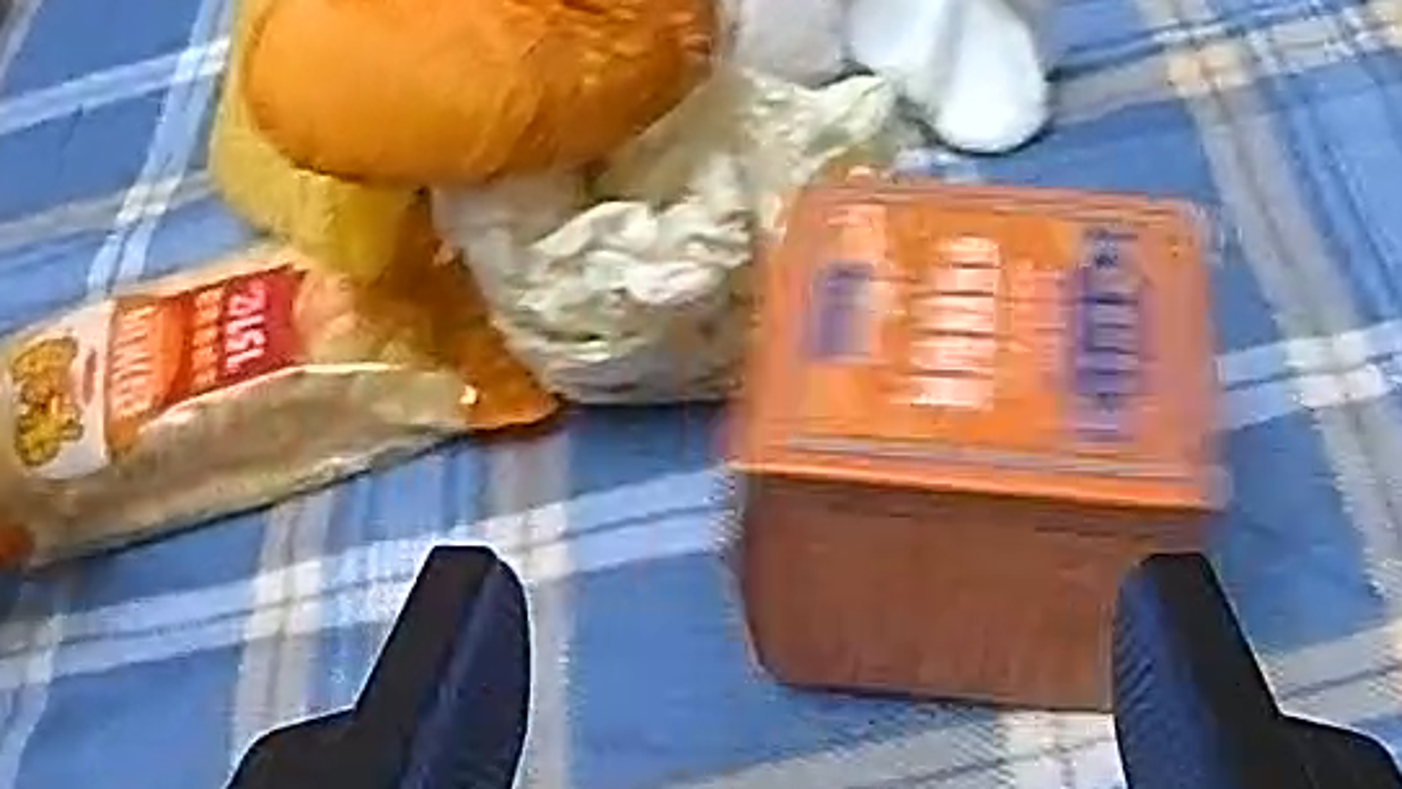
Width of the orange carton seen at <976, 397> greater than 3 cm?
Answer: Yes
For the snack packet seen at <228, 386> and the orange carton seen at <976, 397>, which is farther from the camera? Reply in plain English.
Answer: Given the snack packet seen at <228, 386> and the orange carton seen at <976, 397>, the farther one from the lens is the snack packet.
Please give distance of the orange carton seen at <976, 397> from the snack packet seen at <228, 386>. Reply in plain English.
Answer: The real-world distance between the orange carton seen at <976, 397> and the snack packet seen at <228, 386> is approximately 11.9 cm.
